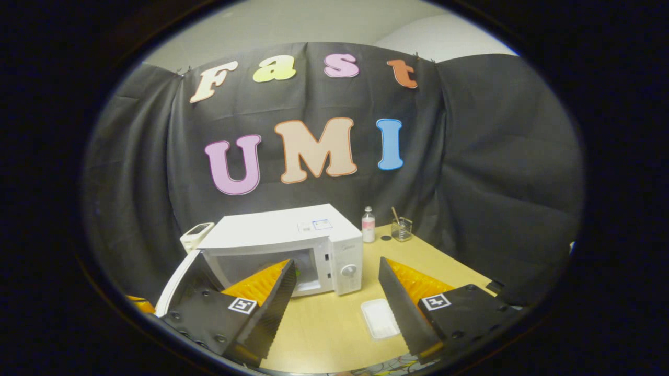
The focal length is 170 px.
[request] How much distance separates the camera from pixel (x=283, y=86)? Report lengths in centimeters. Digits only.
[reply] 61.7
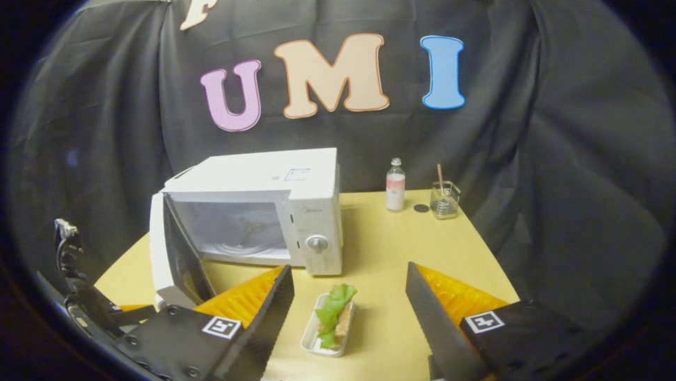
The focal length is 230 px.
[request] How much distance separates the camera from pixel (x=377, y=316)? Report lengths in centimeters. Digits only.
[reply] 37.7
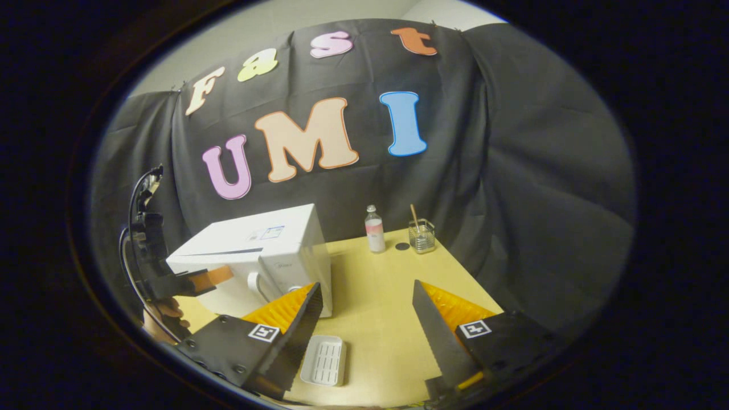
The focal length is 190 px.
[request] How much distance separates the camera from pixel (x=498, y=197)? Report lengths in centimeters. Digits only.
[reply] 66.5
